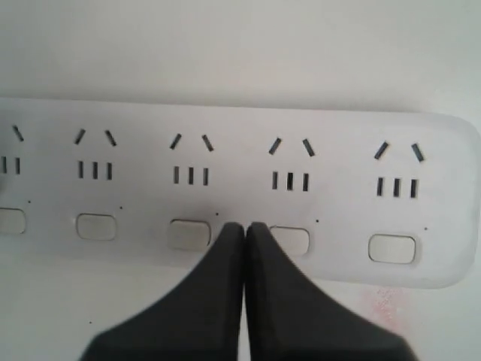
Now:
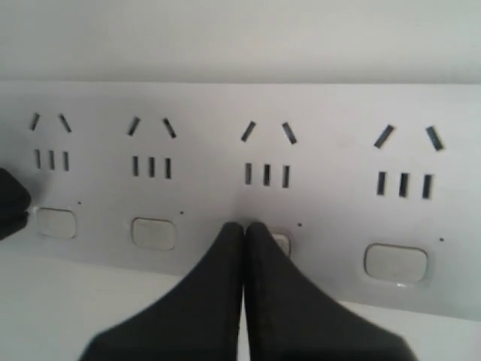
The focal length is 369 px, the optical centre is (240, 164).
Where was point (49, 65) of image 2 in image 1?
[16, 86]
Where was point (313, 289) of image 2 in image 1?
on the gripper
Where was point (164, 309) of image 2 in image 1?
on the gripper
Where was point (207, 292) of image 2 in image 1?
on the gripper
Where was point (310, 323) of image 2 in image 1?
on the gripper
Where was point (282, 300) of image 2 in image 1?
on the gripper
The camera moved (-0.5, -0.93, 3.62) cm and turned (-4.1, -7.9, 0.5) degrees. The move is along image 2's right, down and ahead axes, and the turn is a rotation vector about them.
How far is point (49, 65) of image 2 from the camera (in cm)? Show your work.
Match in image 1: (16, 86)
Lens distortion: small
With the camera's turn undone = (16, 86) rotated by (4.1, 7.9, -0.5) degrees = (77, 66)
Shift in x = 77 − 49 = 28 px
Pixels from centre = 77 − 240 = -163 px
Depth = (focal length × move right − pixels from centre × move ahead) ÷ shift = (369 × (-0.5) − (-163) × 3.62) ÷ 28 = (-184.5 − (-590.06)) ÷ 28 = 405.56 ÷ 28 = 14.5 cm
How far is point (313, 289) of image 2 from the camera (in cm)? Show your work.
Match in image 1: it moves with the camera, so can't triangulate
Depth by eye ≈ 7.8 cm
